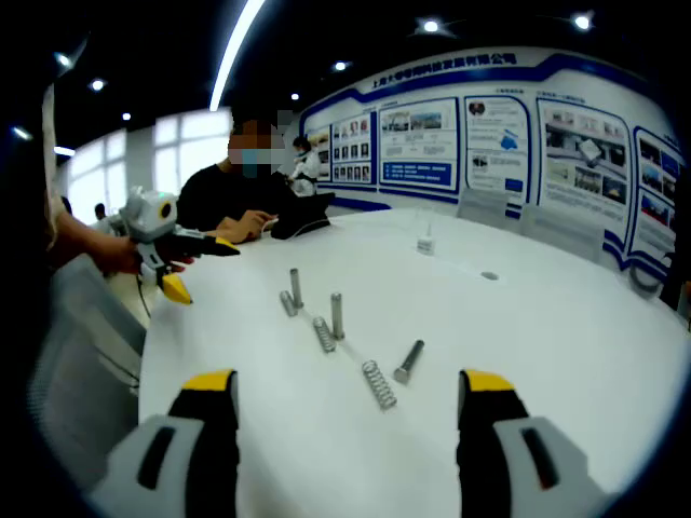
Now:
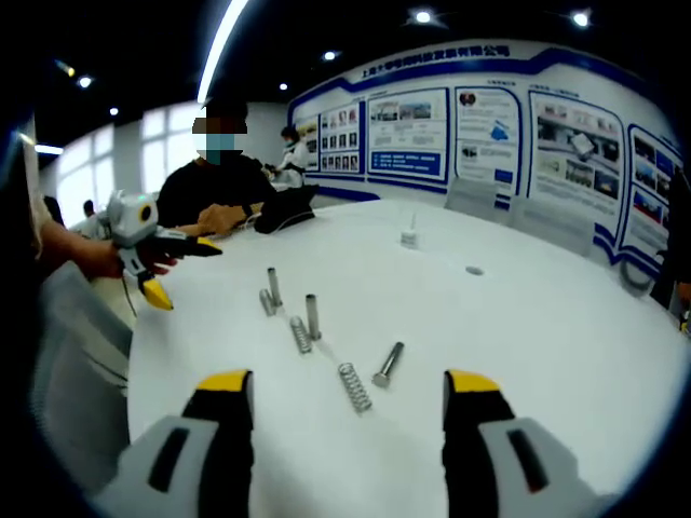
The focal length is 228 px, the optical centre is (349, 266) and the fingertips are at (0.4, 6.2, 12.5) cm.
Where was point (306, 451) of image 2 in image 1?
[328, 449]
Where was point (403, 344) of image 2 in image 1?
[423, 342]
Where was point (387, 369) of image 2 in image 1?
[407, 367]
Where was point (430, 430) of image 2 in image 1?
[444, 428]
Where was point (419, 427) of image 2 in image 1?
[433, 426]
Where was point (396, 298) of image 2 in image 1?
[414, 300]
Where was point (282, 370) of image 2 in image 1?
[304, 369]
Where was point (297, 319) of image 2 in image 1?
[320, 320]
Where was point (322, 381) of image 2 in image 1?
[346, 379]
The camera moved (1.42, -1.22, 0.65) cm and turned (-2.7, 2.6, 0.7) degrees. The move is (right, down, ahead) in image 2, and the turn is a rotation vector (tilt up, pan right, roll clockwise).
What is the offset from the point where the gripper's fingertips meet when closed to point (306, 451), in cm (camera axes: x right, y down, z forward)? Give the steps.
Same point in image 1: (328, 449)
Lens distortion: too large to triangulate
Estimated depth ≈ 13.3 cm
Right of the camera ≈ -3.4 cm
Down from the camera ≈ 14.5 cm
From the fingertips = (right, down, depth) − fingertips = (-3.4, 14.5, 13.3) − (0.4, 6.2, 12.5) = (-3.8, 8.3, 0.8) cm
If I closed now, would that point be between the fingertips? no
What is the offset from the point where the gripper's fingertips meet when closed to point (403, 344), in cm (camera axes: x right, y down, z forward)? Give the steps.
Same point in image 1: (423, 342)
Lens distortion: too large to triangulate
Estimated depth ≈ 23.8 cm
Right of the camera ≈ 6.1 cm
Down from the camera ≈ 8.6 cm
From the fingertips = (right, down, depth) − fingertips = (6.1, 8.6, 23.8) − (0.4, 6.2, 12.5) = (5.7, 2.4, 11.3) cm
If I closed now, would that point be between the fingertips? no
